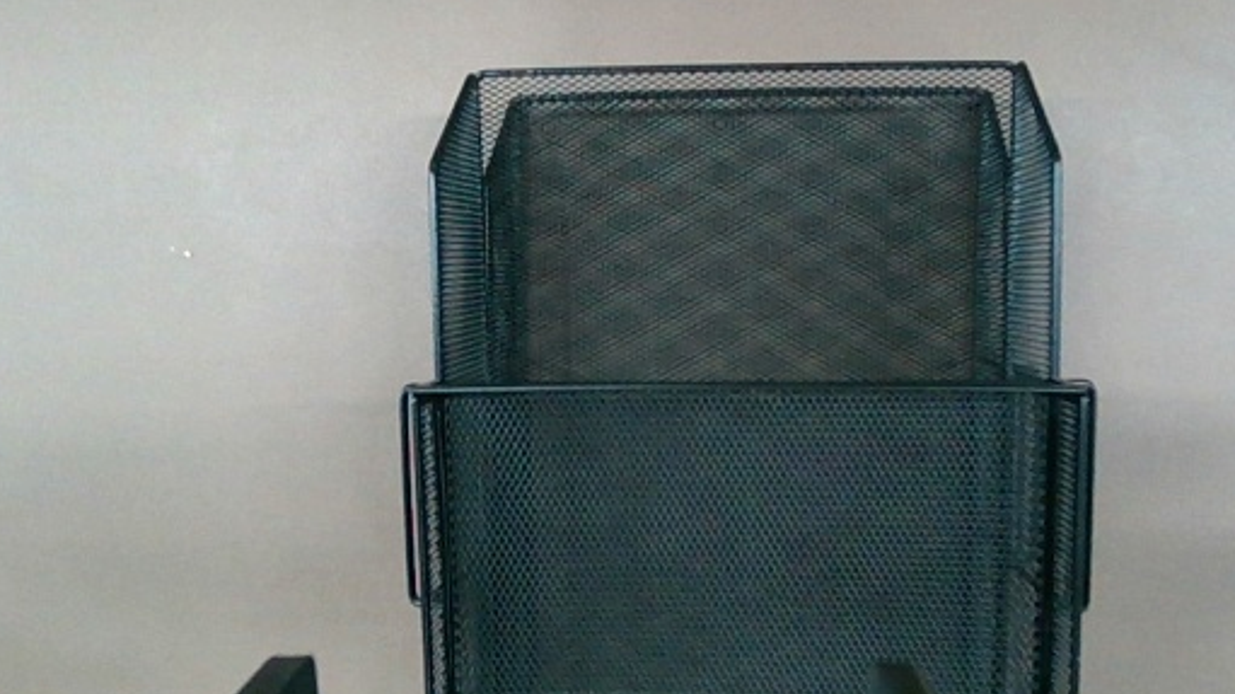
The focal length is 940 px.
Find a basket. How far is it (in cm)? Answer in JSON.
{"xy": [750, 443], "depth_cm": 48.5}
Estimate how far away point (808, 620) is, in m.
0.486
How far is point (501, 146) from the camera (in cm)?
47.0
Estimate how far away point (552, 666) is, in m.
0.501
